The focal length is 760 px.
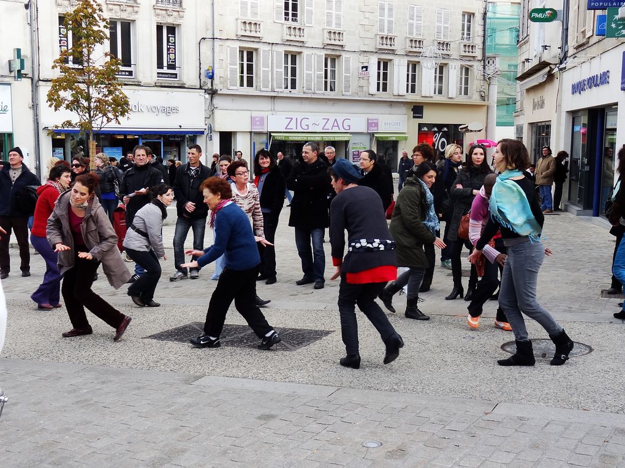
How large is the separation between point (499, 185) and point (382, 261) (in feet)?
3.65

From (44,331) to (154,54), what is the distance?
2737 cm

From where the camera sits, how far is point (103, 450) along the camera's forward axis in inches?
174

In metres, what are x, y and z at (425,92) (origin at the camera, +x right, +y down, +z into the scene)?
(6.39, -8.03, 43.06)

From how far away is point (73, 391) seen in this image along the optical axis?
18.5 feet

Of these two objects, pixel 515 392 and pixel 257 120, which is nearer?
pixel 515 392

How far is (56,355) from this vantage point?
6867 millimetres

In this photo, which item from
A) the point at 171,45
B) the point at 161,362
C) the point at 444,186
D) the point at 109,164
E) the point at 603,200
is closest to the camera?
the point at 161,362

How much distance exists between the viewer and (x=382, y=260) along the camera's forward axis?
594 cm

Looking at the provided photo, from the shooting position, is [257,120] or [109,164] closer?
[109,164]

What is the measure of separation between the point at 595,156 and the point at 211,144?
69.4ft

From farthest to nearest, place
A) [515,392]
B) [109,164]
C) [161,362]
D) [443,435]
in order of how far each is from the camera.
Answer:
1. [109,164]
2. [161,362]
3. [515,392]
4. [443,435]

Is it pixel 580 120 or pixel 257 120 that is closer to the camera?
pixel 580 120

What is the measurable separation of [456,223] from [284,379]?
12.8 feet

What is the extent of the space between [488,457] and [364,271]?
204 centimetres

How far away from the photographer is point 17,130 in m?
29.7

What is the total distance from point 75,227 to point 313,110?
32.9m

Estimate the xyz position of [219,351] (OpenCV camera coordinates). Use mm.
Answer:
(-826, 1046, 6777)

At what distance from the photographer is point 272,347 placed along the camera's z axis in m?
6.86

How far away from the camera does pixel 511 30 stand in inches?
2040

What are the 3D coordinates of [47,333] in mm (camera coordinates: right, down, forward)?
(-2689, 1007, 7730)

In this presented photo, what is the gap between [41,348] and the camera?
7.12 meters

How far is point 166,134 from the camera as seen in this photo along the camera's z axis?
34125mm
